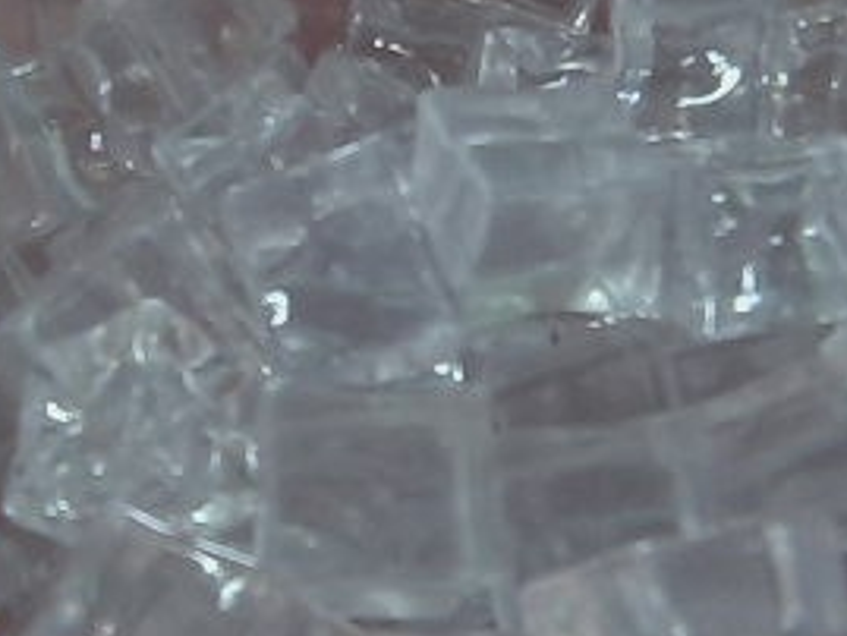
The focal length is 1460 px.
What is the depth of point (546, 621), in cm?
13.2
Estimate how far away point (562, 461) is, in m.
0.15
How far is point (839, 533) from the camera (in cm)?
13.7
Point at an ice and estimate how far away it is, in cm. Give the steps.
Location: (376, 480)
Opposite edges: (263, 499), (487, 503)
Apparent size = sqrt((487 - 263)^2 + (503 - 499)^2) = 224 px
Real size ≈ 2.3 cm
Depth = focal length * real size / apparent size = 1460 * 2.3 / 224 = 15.0 cm
